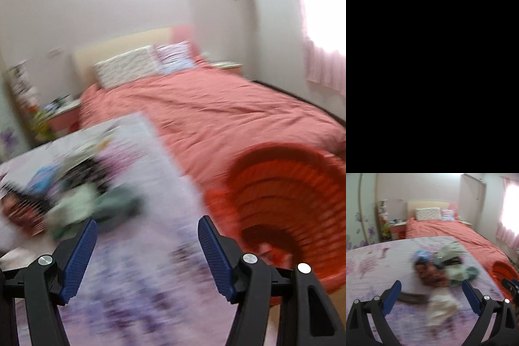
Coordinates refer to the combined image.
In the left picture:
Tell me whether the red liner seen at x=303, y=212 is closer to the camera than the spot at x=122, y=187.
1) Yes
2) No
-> 2
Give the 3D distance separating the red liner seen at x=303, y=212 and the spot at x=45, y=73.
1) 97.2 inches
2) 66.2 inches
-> 1
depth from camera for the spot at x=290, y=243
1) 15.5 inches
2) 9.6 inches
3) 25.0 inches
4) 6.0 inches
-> 1
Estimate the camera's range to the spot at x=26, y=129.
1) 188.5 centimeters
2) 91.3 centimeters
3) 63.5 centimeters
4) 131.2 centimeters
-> 1
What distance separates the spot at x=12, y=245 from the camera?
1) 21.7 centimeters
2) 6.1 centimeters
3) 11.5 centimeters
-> 1
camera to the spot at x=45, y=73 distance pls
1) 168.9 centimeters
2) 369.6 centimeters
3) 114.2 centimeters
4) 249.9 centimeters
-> 1
